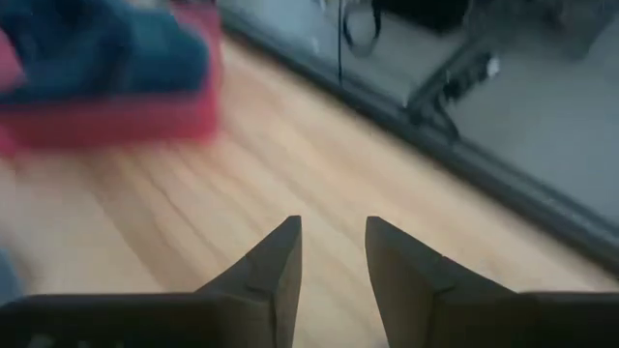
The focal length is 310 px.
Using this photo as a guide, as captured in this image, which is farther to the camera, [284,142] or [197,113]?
[284,142]

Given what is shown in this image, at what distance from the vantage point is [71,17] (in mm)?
288

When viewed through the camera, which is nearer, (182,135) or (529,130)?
(182,135)

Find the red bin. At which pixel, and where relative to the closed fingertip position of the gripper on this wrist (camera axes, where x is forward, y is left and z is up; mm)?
(106, 106), offset (181, 198, 83)

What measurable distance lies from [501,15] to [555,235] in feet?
7.77

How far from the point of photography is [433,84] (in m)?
1.20

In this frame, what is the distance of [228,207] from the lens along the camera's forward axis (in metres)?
0.30

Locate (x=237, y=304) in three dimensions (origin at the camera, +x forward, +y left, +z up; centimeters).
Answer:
(3.5, 0.8, -1.4)

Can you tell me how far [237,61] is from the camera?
444 millimetres

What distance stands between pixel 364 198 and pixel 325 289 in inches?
3.92

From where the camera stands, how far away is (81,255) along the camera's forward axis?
0.885 feet

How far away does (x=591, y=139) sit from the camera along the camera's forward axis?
61.12 inches

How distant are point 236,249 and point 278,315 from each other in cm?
22.8

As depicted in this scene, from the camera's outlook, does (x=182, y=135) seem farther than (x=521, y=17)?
No

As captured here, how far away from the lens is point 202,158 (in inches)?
13.30

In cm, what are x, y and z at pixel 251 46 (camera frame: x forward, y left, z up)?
(45.9, 8.2, 19.0)

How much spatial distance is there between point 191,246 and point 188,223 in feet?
0.08

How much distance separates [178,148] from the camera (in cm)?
34.4
